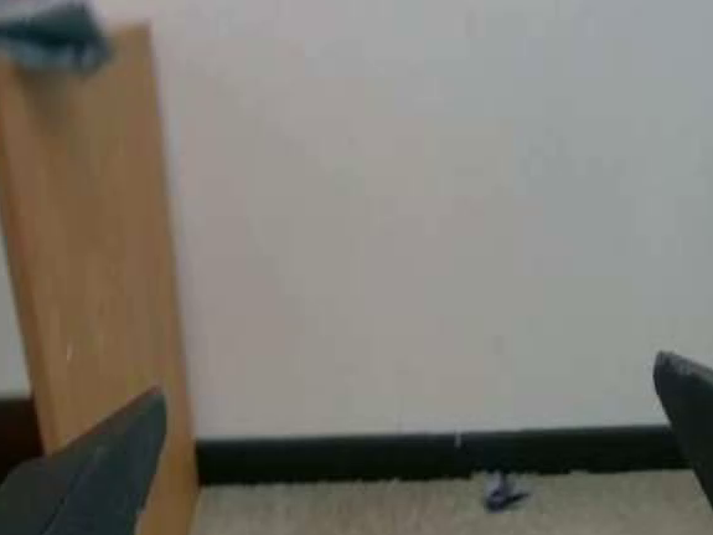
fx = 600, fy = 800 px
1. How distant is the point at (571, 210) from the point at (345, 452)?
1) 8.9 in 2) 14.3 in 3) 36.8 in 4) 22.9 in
2
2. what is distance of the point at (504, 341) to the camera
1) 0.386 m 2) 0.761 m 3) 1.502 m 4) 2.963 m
2
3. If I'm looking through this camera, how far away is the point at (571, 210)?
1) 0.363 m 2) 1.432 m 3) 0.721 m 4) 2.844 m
3
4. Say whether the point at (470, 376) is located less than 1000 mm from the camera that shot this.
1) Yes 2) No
1
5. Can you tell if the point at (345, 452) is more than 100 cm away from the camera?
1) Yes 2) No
2
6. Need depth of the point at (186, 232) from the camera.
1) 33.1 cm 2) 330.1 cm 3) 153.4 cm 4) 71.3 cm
4
